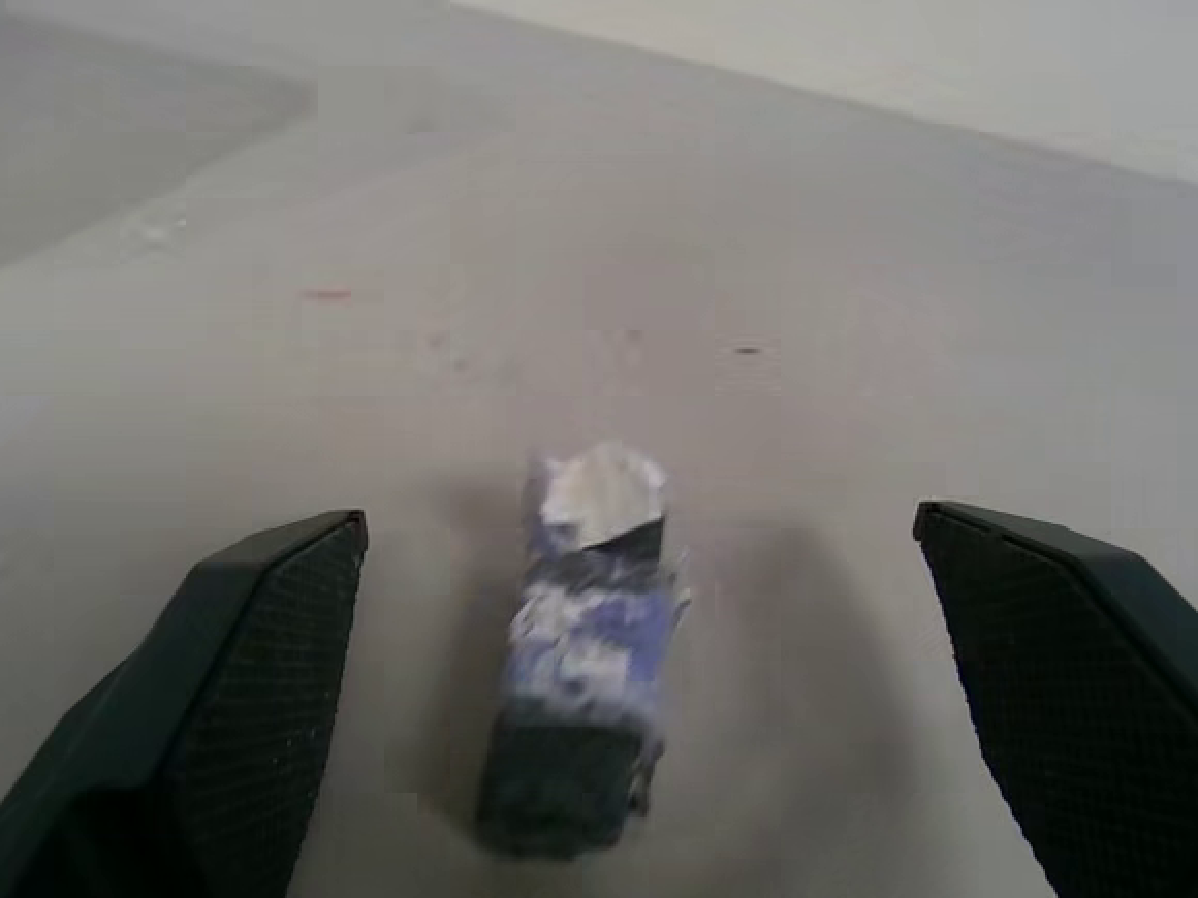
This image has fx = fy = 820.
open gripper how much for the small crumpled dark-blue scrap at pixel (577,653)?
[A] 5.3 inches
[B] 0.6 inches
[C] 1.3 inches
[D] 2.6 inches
[B]

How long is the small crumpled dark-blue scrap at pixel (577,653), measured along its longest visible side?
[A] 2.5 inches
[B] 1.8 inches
[B]

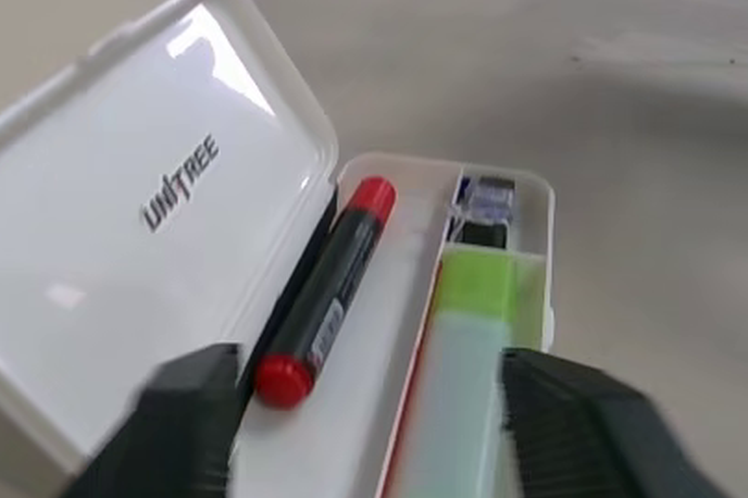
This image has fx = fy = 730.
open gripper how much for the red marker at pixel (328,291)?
0.7 inches

